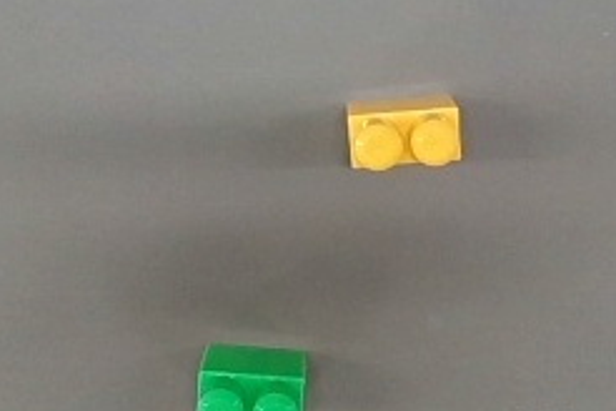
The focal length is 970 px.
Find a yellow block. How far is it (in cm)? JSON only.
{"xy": [391, 134], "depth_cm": 53.8}
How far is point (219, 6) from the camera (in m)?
0.573
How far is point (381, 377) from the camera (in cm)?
61.0
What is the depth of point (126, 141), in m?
0.587
